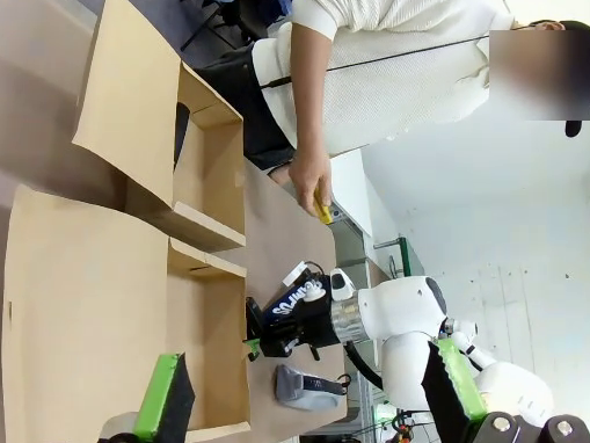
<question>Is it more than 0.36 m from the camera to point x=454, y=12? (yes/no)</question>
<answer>Yes</answer>
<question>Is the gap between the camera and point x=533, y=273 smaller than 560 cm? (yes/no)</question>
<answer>Yes</answer>
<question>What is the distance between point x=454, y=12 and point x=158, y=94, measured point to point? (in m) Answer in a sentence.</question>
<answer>Point x=454, y=12 and point x=158, y=94 sit about 0.617 m from each other.</answer>
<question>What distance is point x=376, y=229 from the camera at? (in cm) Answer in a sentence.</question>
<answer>The depth of point x=376, y=229 is 237.9 cm.</answer>
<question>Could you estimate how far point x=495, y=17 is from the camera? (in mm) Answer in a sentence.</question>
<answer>Point x=495, y=17 has a depth from the camera of 768 mm.</answer>
